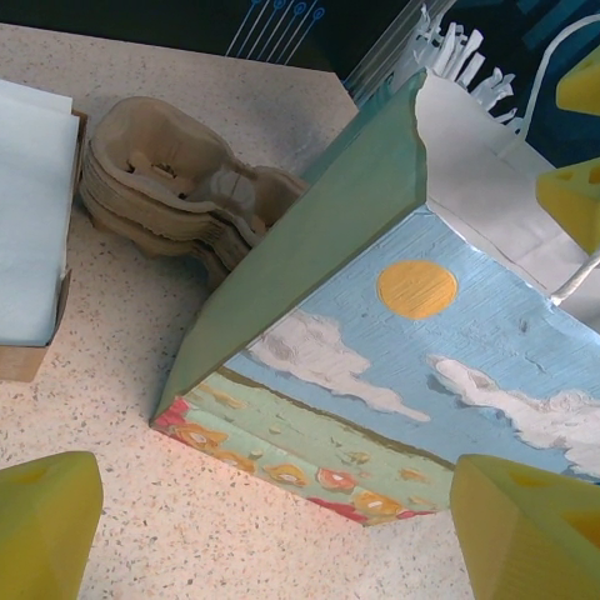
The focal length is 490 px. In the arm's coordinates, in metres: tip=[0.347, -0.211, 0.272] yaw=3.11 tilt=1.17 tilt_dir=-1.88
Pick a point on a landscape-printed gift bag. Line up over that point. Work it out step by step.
Landscape-printed gift bag: at (389, 340)
Where the gripper would land: (30, 581)
Error right in the picture ≈ 0.088 m
Error up in the picture ≈ 0.084 m
Picture right, in the arm's axes = (cos(yaw), sin(yaw)) = (cos(3.11), sin(3.11)) = (-1.000, 0.032)
Picture up, in the arm's axes = (-sin(yaw), cos(yaw)) = (-0.032, -1.000)
Move = error right × picture right + error up × picture up = 0.088 × (-1.000, 0.032) + 0.084 × (-0.032, -1.000) = (-0.091, -0.081) m
New position = tip + move = (0.347, -0.211) + (-0.091, -0.081) = (0.256, -0.292) m
Length of the move = √((-0.091)² + (-0.081)²) = 0.122 m
Lined up before moving (within 0.02 m)? 0.122 ≥ 0.02, so no
